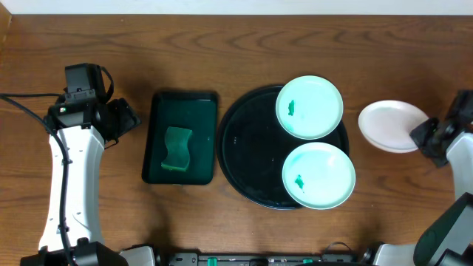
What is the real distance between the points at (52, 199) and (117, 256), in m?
0.113
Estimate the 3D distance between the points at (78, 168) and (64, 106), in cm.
11.9
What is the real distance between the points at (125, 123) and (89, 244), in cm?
34.1
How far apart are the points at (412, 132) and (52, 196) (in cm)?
73.0
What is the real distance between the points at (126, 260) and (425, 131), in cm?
68.1
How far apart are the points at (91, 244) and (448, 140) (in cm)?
60.2
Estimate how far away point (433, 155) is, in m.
0.759
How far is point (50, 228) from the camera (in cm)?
41.3
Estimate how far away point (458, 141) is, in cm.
57.0
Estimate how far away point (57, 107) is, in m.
0.517
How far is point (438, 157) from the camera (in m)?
0.757
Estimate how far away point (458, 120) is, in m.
0.604
